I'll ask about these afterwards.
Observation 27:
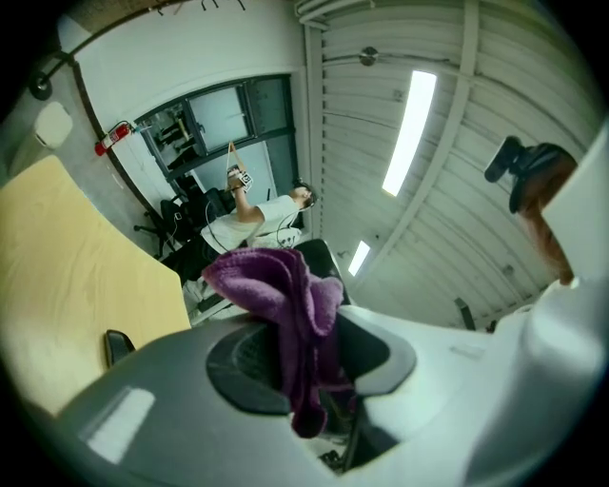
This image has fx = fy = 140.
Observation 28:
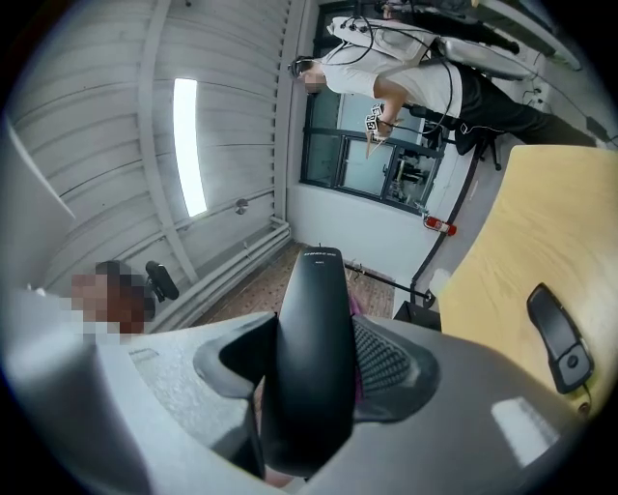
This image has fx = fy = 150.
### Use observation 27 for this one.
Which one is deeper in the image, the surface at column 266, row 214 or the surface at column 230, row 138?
the surface at column 230, row 138

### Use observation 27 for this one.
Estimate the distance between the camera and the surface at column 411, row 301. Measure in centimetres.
206 cm or so.

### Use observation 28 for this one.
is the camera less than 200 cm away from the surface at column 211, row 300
yes

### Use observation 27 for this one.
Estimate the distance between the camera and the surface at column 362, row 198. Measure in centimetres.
The surface at column 362, row 198 sits about 204 cm away.

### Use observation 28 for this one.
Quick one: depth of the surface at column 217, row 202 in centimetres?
150 cm.

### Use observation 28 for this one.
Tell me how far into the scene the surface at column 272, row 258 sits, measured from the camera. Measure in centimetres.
The camera is 225 cm from the surface at column 272, row 258.

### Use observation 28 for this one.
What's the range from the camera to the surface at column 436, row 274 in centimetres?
Around 94 cm.

